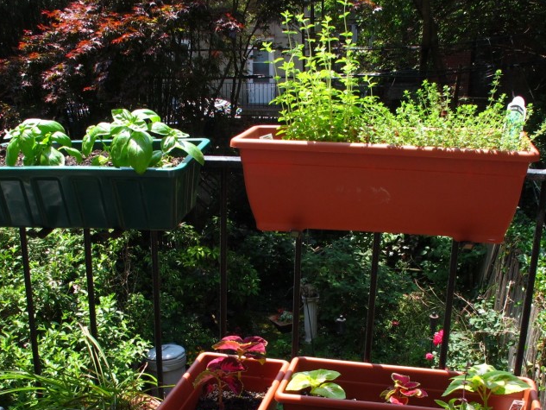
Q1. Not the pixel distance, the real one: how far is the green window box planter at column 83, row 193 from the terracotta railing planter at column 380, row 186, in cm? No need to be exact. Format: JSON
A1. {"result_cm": 58}

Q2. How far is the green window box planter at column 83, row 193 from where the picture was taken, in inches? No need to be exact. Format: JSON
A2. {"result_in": 80}

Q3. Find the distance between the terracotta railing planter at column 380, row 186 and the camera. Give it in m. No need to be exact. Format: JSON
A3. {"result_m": 1.93}

